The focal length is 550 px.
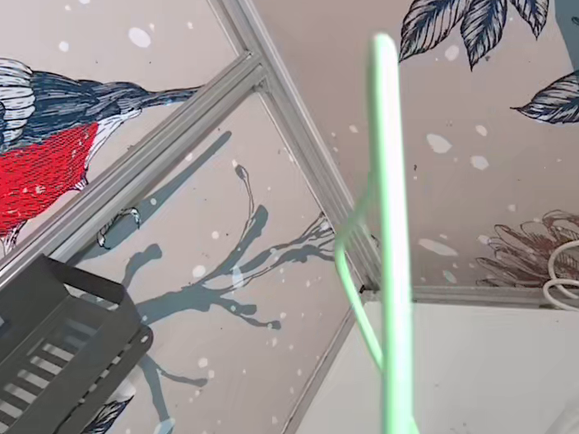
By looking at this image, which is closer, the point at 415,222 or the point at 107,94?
the point at 107,94

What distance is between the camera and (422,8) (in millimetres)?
631

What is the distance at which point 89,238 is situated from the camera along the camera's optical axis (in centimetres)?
61.1

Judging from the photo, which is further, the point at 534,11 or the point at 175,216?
the point at 175,216

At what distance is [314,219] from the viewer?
3.034 ft

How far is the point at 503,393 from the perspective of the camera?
0.669m

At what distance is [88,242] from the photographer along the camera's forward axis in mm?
618

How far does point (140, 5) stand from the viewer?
71.6cm

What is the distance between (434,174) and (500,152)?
113mm

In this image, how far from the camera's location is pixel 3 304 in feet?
1.790

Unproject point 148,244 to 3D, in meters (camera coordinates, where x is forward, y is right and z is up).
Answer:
(0.721, -0.166, -0.031)

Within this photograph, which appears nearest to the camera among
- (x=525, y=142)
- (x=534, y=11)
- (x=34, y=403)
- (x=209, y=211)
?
(x=34, y=403)

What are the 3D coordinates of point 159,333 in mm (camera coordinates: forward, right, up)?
(726, -154, -135)

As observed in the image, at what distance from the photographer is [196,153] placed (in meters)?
0.768

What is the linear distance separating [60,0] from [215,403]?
0.498m

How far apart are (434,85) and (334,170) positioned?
0.834 feet

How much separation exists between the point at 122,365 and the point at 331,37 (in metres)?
0.453

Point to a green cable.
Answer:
(390, 237)
